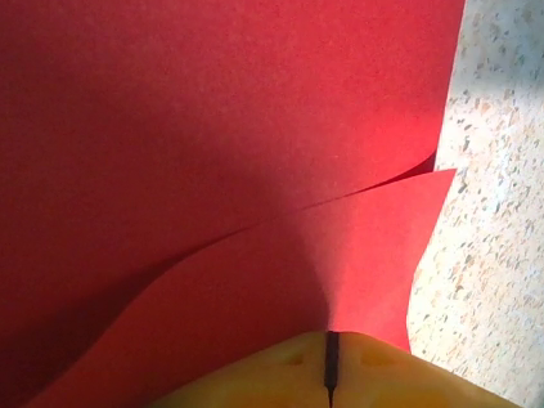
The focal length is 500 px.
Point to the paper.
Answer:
(171, 61)

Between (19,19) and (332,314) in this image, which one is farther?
(332,314)

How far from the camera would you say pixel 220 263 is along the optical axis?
6.9cm

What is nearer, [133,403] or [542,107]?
[133,403]

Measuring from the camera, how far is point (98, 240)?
5.5 cm

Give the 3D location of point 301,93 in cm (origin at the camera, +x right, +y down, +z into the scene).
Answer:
(0.4, -1.5, 6.5)

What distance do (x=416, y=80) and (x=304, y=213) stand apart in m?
0.029

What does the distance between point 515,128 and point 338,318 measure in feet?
0.212

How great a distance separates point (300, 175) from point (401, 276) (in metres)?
0.046

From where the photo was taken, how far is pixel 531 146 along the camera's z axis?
12.9 centimetres

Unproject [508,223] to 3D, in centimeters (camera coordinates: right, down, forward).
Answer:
(6.9, 0.6, 14.0)

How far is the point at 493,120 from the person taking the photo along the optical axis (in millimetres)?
107

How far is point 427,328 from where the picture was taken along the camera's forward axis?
129 mm

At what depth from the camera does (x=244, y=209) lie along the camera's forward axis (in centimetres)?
6.7

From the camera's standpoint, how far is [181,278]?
0.214 feet

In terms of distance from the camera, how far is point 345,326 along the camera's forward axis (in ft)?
0.322

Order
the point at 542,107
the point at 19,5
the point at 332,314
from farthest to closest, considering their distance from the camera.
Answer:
the point at 542,107, the point at 332,314, the point at 19,5

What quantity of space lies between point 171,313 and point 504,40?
0.082 meters
